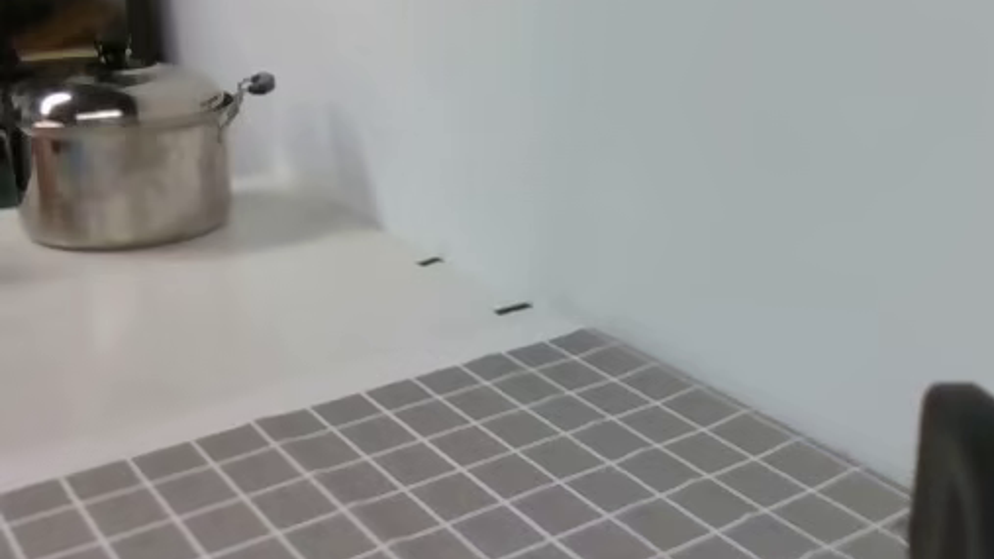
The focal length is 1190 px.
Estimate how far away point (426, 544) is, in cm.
64.8
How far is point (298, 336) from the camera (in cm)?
94.1
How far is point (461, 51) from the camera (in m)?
1.053
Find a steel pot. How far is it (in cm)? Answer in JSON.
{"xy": [118, 161], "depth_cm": 113.2}
